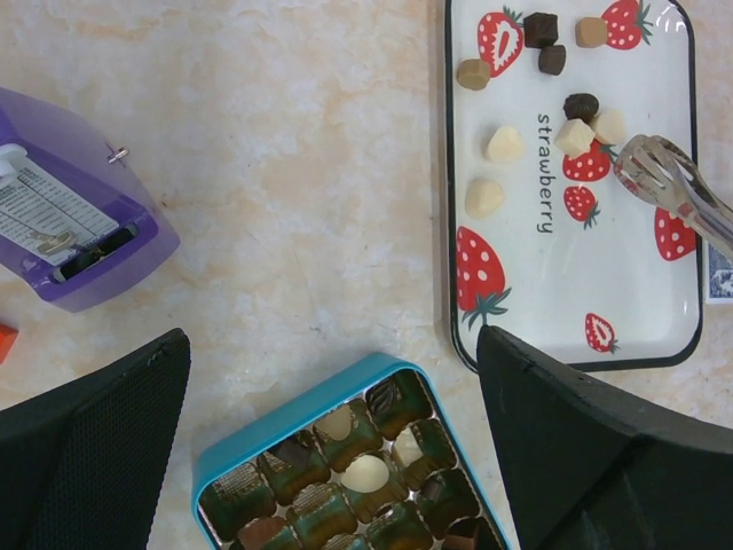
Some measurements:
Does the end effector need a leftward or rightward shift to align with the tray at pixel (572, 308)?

right

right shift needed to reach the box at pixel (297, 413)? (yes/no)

no

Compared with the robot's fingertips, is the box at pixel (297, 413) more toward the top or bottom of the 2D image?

bottom

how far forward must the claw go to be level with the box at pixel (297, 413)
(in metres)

0.07 metres

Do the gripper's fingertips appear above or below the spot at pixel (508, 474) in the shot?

above

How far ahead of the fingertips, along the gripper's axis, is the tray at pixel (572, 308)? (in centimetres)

19 centimetres

